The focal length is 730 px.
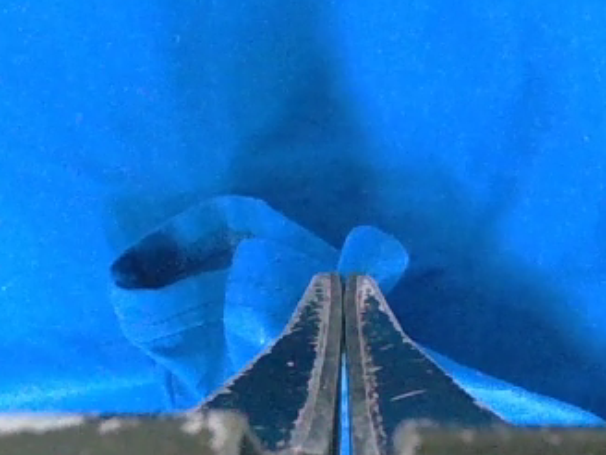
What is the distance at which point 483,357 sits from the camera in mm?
251

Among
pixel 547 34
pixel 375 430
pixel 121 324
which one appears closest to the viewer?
pixel 375 430

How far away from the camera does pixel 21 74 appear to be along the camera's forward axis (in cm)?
25.6

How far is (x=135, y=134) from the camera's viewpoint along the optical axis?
0.831 feet

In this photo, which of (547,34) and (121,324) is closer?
(547,34)

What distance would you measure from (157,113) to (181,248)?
47 mm

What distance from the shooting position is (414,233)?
0.797ft

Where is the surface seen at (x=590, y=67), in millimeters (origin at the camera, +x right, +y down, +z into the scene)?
(89, -50, 217)

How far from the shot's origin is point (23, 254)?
0.902 ft

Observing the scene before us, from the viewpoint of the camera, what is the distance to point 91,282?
273 millimetres

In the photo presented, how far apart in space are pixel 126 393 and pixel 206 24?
0.14 m

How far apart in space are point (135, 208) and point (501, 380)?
5.66 inches

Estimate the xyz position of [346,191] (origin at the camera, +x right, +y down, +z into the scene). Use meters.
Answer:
(0.014, -0.013, 0.244)

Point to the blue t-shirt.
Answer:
[363, 259]

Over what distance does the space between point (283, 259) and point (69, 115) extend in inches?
3.63

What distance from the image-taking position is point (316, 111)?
0.782 ft

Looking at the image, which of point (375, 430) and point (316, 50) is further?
point (316, 50)

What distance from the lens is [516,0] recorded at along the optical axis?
0.22 metres
